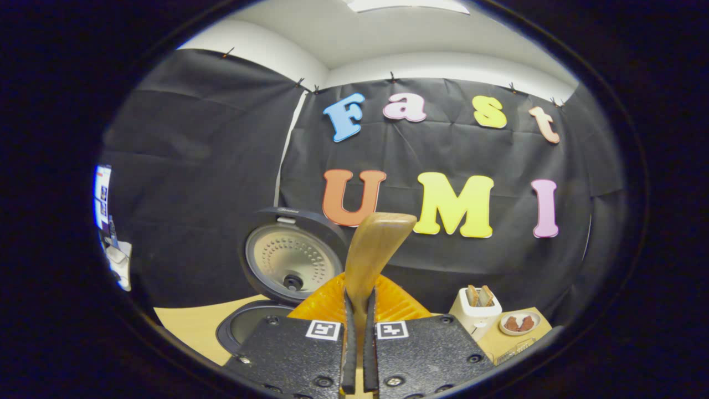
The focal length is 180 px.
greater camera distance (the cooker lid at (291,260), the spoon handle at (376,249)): the cooker lid
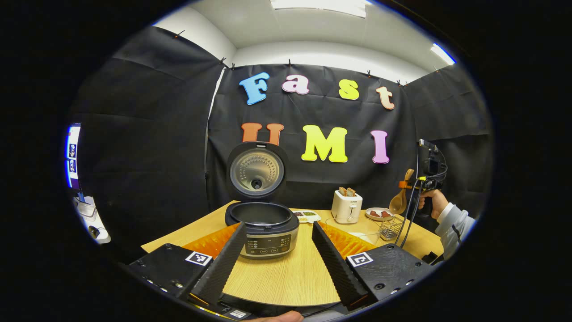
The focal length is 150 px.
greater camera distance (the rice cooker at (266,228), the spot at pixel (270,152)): the spot at pixel (270,152)
